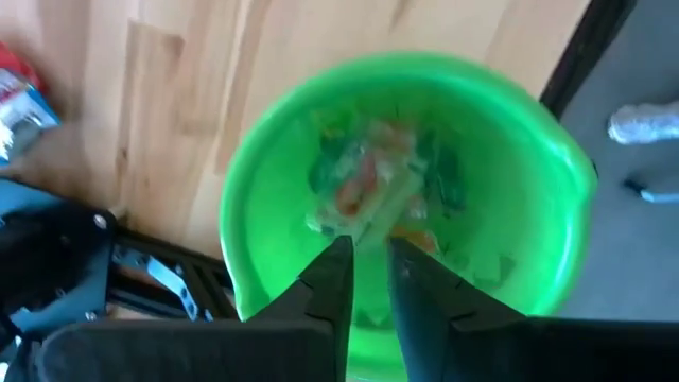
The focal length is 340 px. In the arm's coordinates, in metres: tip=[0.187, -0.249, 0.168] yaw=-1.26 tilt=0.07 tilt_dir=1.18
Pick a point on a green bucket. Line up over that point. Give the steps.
Green bucket: pixel (470, 101)
Going straight down, the gripper lands at: (366, 150)
Error right in the picture ≈ 0.046 m
Error up in the picture ≈ 0.044 m
Picture right, in the arm's axes = (cos(yaw), sin(yaw)) = (cos(-1.26), sin(-1.26)) = (0.306, -0.952)
Picture up, in the arm's axes = (-sin(yaw), cos(yaw)) = (0.952, 0.306)
Move = error right × picture right + error up × picture up = 0.046 × (0.306, -0.952) + 0.044 × (0.952, 0.306) = (0.056, -0.030) m
Target = tip + move = (0.187, -0.249) + (0.056, -0.030) = (0.243, -0.279) m
Length of the move = √(0.056² + (-0.030)²) = 0.064 m
Lined up before moving (within 0.02 m)? 0.064 ≥ 0.02, so no
